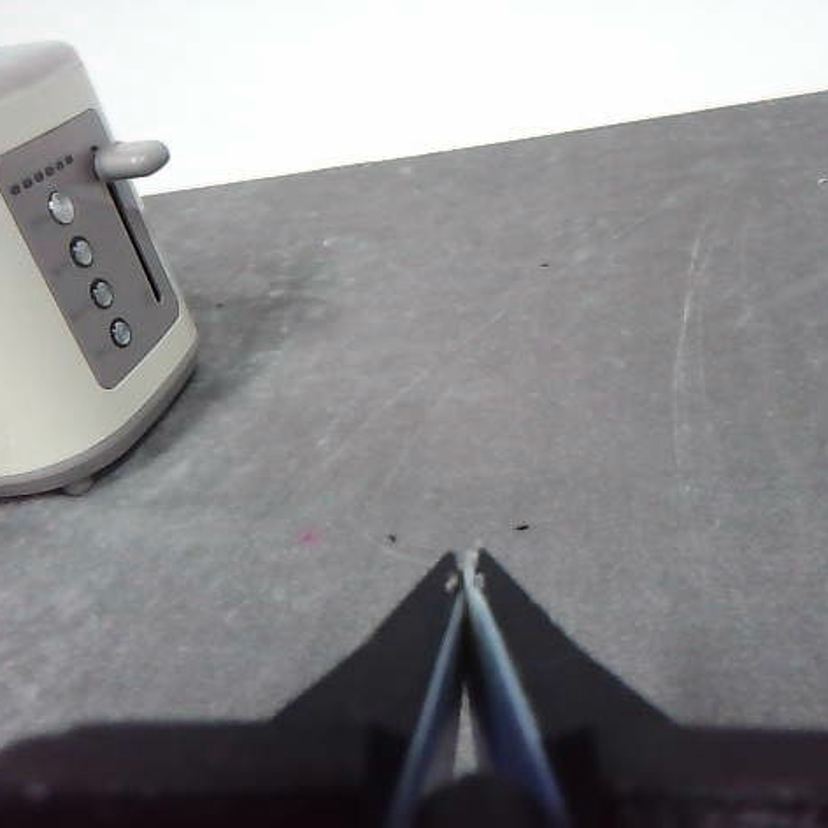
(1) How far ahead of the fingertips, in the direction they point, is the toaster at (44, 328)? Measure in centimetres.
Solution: 22.6 cm.
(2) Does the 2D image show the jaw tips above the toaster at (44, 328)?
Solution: No.
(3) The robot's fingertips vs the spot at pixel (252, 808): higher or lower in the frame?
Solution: Higher.
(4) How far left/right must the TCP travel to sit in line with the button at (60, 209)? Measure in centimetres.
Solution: 17.6 cm left.
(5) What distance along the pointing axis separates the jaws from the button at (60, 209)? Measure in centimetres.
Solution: 24.9 cm.
